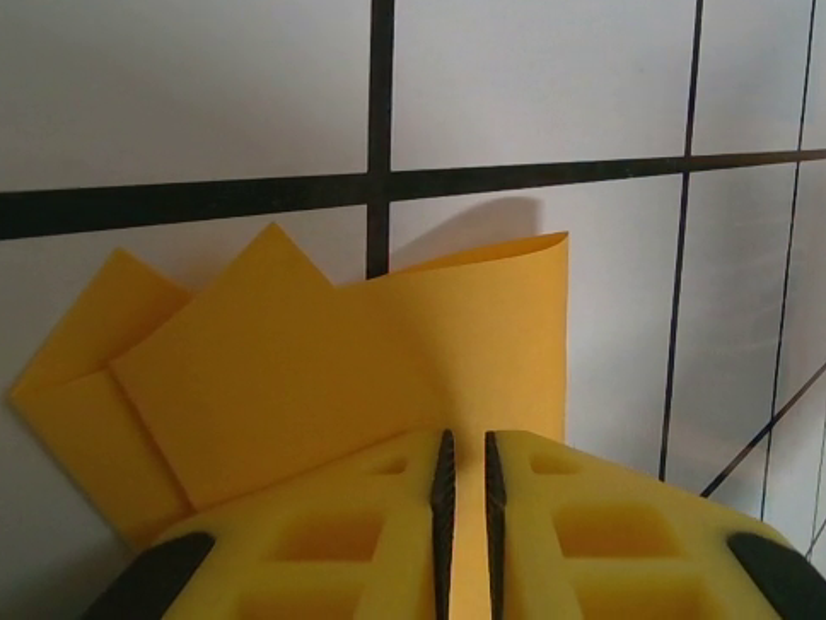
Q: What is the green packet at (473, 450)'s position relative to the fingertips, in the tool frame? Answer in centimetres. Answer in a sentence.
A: No green packet in view, so I can't say.
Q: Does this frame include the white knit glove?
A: Nope.
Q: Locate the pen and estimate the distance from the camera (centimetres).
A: I can't find the pen in this picture.
